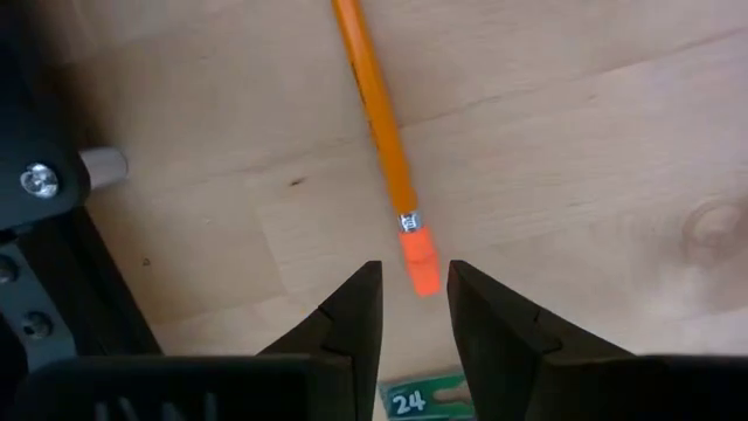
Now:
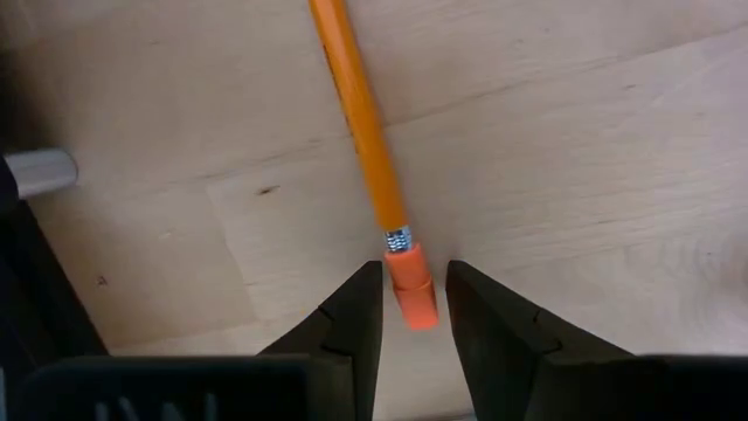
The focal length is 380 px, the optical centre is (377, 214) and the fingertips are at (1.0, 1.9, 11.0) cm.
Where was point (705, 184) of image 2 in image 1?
[649, 174]
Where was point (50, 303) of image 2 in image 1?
[103, 283]
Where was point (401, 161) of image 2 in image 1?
[412, 157]
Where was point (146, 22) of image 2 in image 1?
[196, 39]
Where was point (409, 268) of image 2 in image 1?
[418, 244]
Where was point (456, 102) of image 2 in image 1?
[458, 108]
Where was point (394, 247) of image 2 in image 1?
[407, 227]
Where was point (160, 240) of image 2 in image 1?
[200, 226]
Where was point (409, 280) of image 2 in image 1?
[418, 255]
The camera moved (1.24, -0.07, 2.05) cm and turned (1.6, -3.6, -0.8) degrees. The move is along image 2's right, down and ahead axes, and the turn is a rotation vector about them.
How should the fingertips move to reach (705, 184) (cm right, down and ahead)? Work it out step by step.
Match in image 1: (649, 174)
Lens distortion: small
Corrected for the turn = (649, 174) rotated by (-1.6, 3.6, 0.8) degrees = (687, 187)
Parallax in x = 687 − 705 = -18 px
Pixels from centre = 687 − 377 = 310 px
Depth = (focal length × move right − pixels from centre × move ahead) / parallax = (380 × 1.24 − 310 × 2.05) / (-18) = (471.2 − 635.5) / (-18) = -164.3 / (-18) = 9.1 cm
Right of the camera = (x − centre x) × depth / focal length = (705 − 377) × 9.1 / 380 = 7.9 cm
Down from the camera = (y − centre y) × depth / focal length = (184 − 214) × 9.1 / 380 = -0.7 cm
From the fingertips = (right, down, depth) − fingertips = (7.9, -0.7, 9.1) − (1.0, 1.9, 11.0) = (6.9, -2.6, -1.9) cm
Would the fingertips close on that exact spot? no
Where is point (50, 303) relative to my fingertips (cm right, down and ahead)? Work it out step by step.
Match in image 1: (103, 283)
Lens distortion: small
Corrected for the turn = (103, 283) rotated by (-1.6, 3.6, 0.8) degrees = (136, 287)
Parallax in x = 136 − 50 = 86 px
Pixels from centre = 136 − 377 = -241 px
Depth = (focal length × move right − pixels from centre × move ahead) / parallax = (380 × 1.24 − (-241) × 2.05) / 86 = (471.2 − (-494.05)) / 86 = 965.25 / 86 = 11.2 cm
Right of the camera ≈ -9.8 cm
Down from the camera ≈ 2.7 cm
From the fingertips = (right, down, depth) − fingertips = (-9.8, 2.7, 11.2) − (1.0, 1.9, 11.0) = (-10.8, 0.8, 0.2) cm
Would the fingertips close on that exact spot? no
